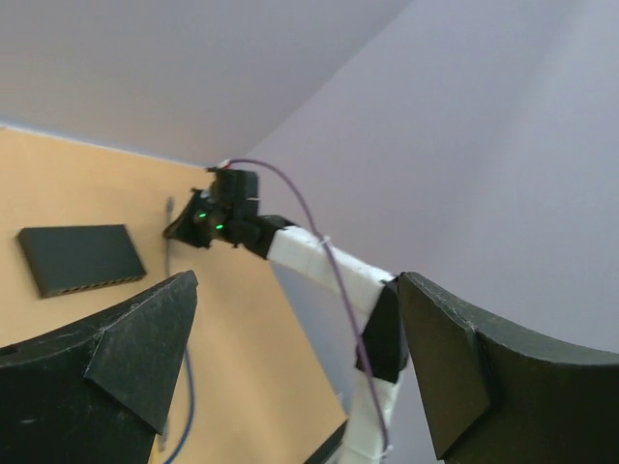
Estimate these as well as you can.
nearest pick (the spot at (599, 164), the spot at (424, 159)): The spot at (599, 164).
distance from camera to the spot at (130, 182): 75.4 centimeters.
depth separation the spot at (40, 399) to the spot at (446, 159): 73.1 centimeters.
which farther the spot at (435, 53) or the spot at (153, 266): The spot at (435, 53).
